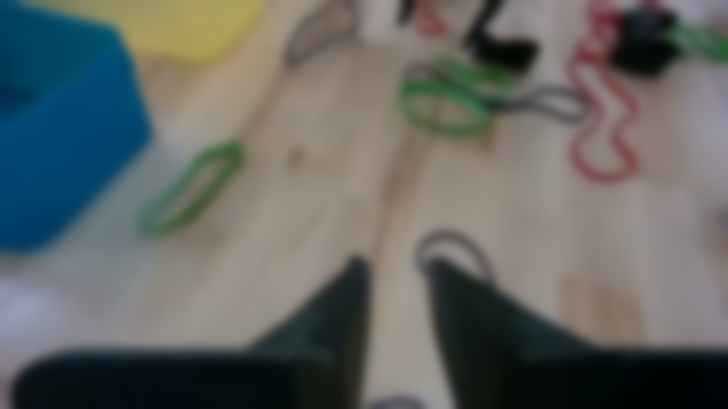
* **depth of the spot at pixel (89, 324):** 0.176 m
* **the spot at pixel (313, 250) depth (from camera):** 0.205 m
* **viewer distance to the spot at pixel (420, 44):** 0.327 m
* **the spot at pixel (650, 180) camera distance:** 0.248 m
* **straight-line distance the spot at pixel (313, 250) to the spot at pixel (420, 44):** 0.223 m
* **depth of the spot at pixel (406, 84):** 0.287 m
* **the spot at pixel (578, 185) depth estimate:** 0.241 m
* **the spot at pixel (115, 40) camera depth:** 0.205 m
